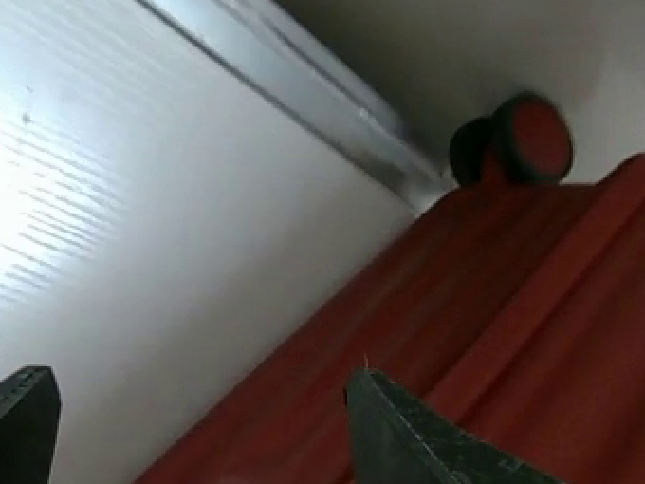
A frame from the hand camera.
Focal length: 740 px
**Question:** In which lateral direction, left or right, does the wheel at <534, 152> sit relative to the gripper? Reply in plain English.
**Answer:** Hmm, right.

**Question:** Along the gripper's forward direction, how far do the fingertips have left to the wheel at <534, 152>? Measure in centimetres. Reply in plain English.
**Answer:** About 22.9 cm along the axis.

